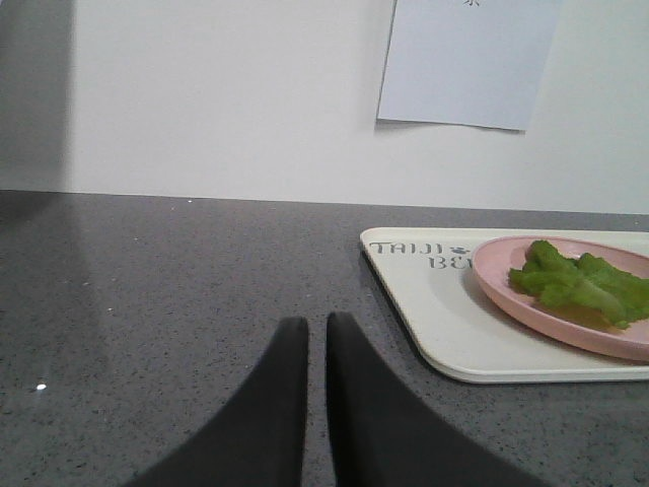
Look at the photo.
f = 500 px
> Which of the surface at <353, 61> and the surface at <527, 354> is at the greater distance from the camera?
the surface at <353, 61>
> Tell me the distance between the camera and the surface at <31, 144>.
around 64.2 centimetres
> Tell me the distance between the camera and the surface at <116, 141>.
around 65.0 centimetres
